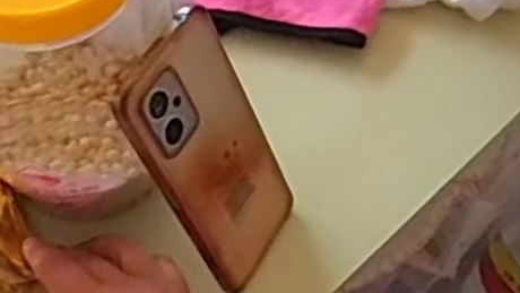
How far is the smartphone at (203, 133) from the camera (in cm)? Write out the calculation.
Edges: (149, 48), (253, 276)
Physical size parallel to the image plane: about 13.6 cm
Apparent size = sqrt((253 - 149)^2 + (276 - 48)^2) = 251 px
Focal length: about 860 px
Depth = focal length * physical size / apparent size = 860 * 13.6 / 251 = 46.6 cm
